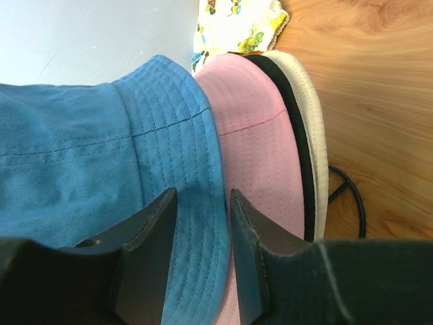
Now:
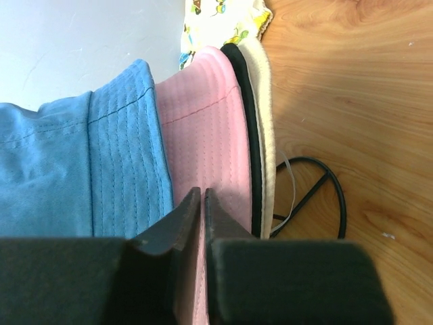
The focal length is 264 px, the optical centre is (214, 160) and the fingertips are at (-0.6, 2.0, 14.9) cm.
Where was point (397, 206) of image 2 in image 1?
[420, 218]
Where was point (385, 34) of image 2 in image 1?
[411, 42]
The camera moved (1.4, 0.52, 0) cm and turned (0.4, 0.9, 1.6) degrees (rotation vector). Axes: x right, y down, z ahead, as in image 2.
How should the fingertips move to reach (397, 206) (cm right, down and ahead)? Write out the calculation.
Match in image 1: (420, 218)
Lens distortion: small
Without the rotation = (420, 218) rotated by (-0.4, -0.9, -1.6) degrees = (415, 214)
Disparity in x = 415 − 397 = 18 px
Pixels from centre = 415 − 214 = 201 px
Depth = (focal length × move right − pixels from centre × move ahead) ÷ disparity = (264 × 1.4 − 201 × 0) ÷ 18 = (369.6 − 0) ÷ 18 = 369.6 ÷ 18 = 20.5 cm
Right of the camera ≈ 14.4 cm
Down from the camera ≈ 3.6 cm
Offset = (right, down, depth) − fingertips = (14.4, 3.6, 20.5) − (-0.6, 2.0, 14.9) = (15.0, 1.6, 5.6) cm
Between the fingers? no
